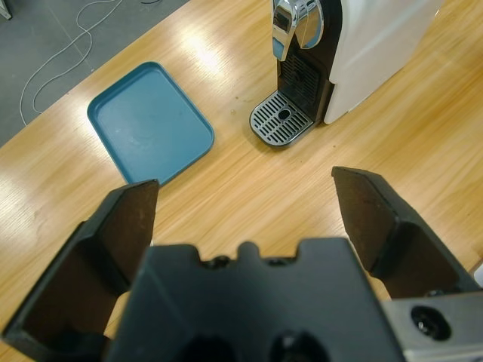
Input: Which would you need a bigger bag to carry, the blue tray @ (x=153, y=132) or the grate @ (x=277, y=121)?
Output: The blue tray
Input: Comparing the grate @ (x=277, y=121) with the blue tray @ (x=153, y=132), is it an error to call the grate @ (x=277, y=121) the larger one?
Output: Yes
